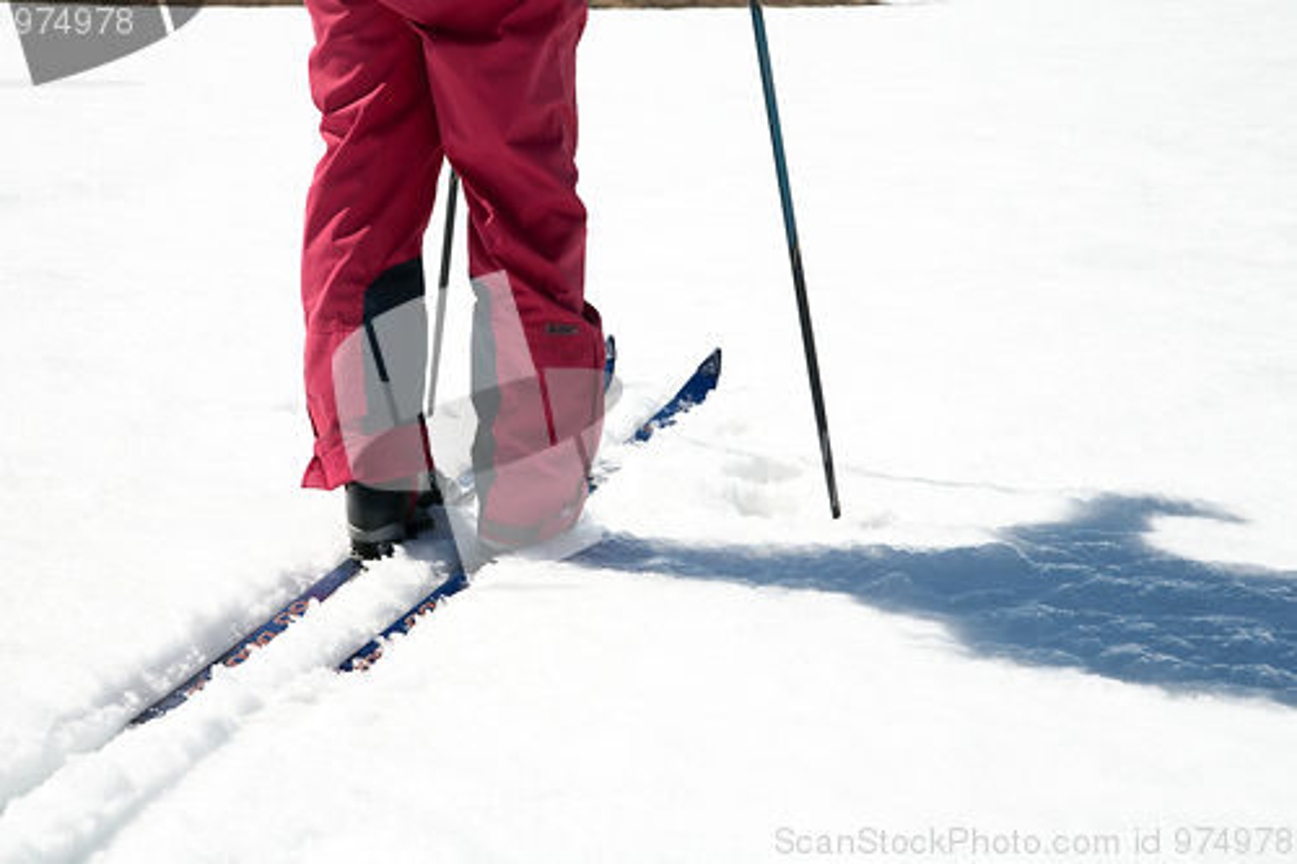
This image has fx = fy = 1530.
How far into the scene is the black ski boot at (390, 515), counting from the camera in cm? Digits only. 211
depth of the ski pole at (442, 289)
Measure in cm. Digits only. 246
Does the black ski boot at (390, 515) have a width larger than 10 cm? (yes/no) No
